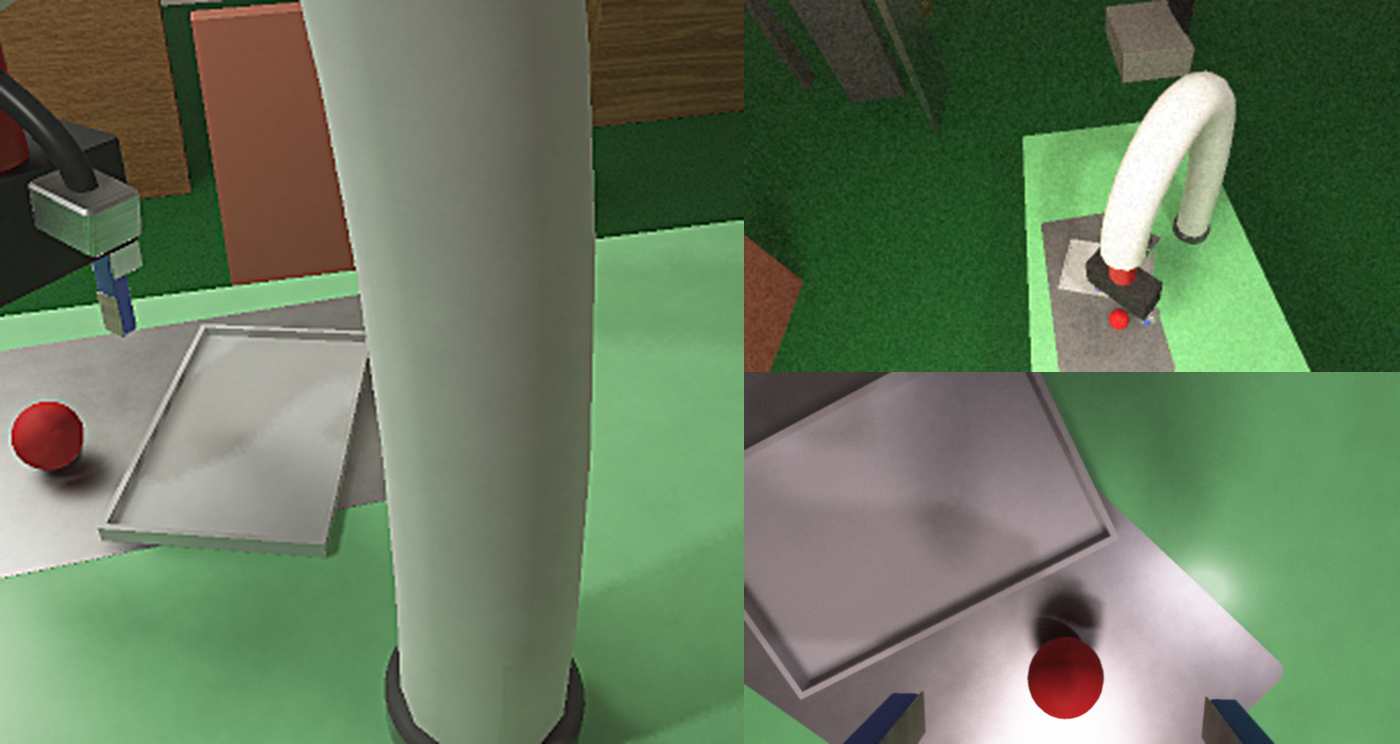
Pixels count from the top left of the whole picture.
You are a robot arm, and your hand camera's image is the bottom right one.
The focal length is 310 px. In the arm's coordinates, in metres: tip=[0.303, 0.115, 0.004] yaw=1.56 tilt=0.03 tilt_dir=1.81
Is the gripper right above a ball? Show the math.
Ball: pixel (1065, 678)
Where the gripper would land: (1063, 671)
Error right in the image ≈ 0.000 m
Error up in the image ≈ -0.003 m
Image right, in the arm's axes = (cos(yaw), sin(yaw)) = (cos(1.56), sin(1.56)) = (0.011, 1.000)
Image up, in the arm's axes = (-sin(yaw), cos(yaw)) = (-1.000, 0.011)
Move = error right × image right + error up × image up = 0.000 × (0.011, 1.000) + (-0.003) × (-1.000, 0.011) = (0.003, 0.000) m
Target = tip + move = (0.303, 0.115) + (0.003, 0.000) = (0.306, 0.115) m
Distance to move = √(0.003² + 0.000²) = 0.003 m
Lined up (within 0.02 m)? 0.003 < 0.02, so yes
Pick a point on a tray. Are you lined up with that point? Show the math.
Tray: pixel (907, 517)
Where the gripper would land: (1063, 671)
Error right in the image ≈ -0.091 m
Error up in the image ≈ 0.074 m
Image right, in the arm's axes = (cos(yaw), sin(yaw)) = (cos(1.56), sin(1.56)) = (0.011, 1.000)
Image up, in the arm's axes = (-sin(yaw), cos(yaw)) = (-1.000, 0.011)
Move = error right × image right + error up × image up = -0.091 × (0.011, 1.000) + 0.074 × (-1.000, 0.011) = (-0.075, -0.090) m
Target = tip + move = (0.303, 0.115) + (-0.075, -0.090) = (0.228, 0.025) m
Distance to move = √((-0.075)² + (-0.090)²) = 0.117 m
Lined up (within 0.02 m)? 0.117 ≥ 0.02, so no
